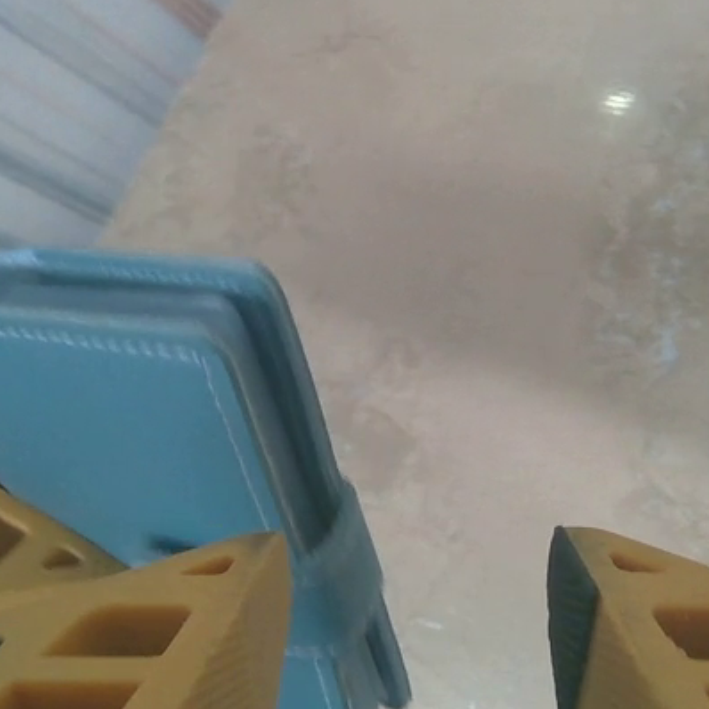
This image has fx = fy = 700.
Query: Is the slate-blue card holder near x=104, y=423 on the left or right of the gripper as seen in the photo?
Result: Left
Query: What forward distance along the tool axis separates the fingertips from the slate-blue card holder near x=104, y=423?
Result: 0.018 m
